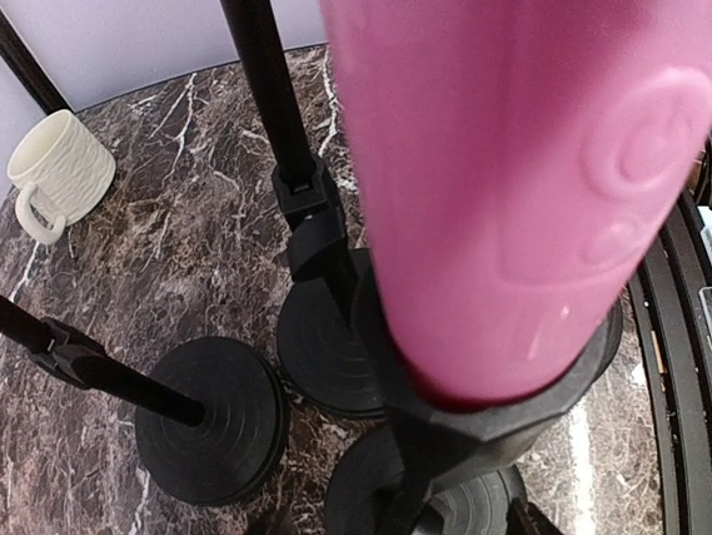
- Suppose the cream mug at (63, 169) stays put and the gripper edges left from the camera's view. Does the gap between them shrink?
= yes
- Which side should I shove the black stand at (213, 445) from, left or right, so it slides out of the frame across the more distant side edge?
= left
